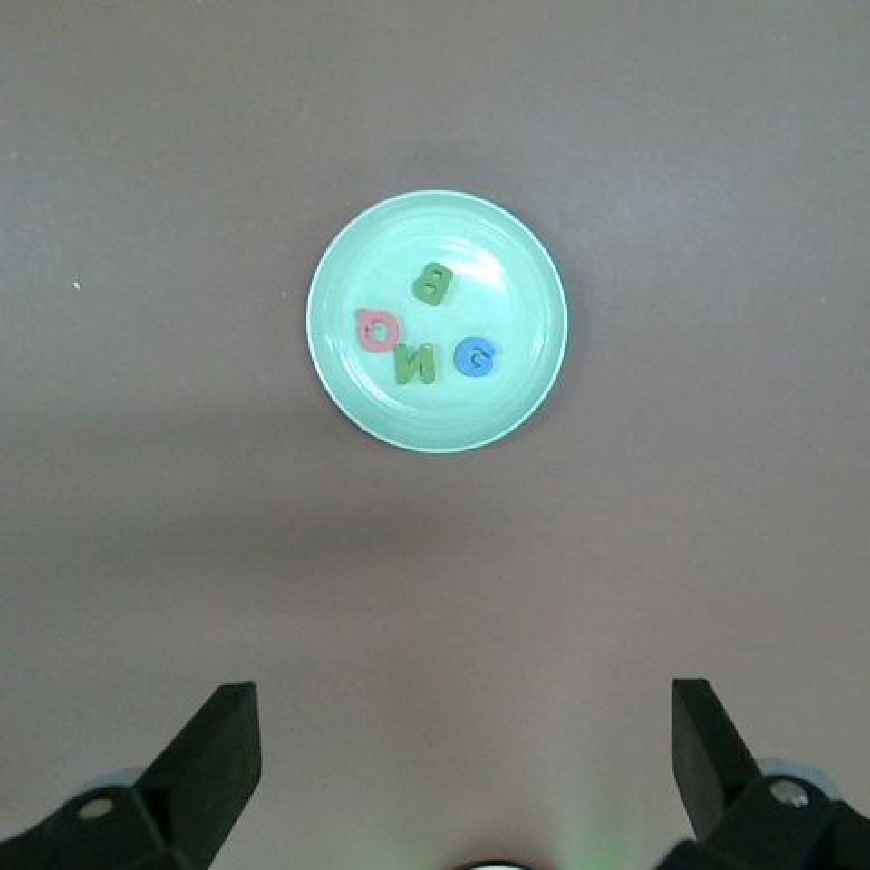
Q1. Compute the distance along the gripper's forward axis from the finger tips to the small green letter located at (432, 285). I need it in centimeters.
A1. 40.1 centimeters

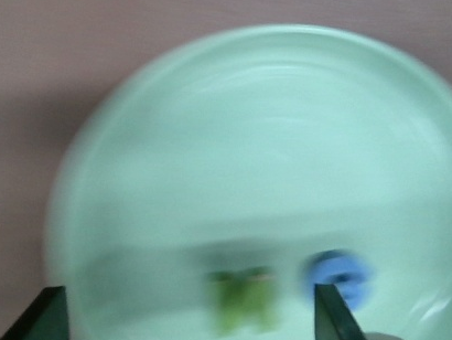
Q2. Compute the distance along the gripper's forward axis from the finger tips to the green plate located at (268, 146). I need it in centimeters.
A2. 4.4 centimeters

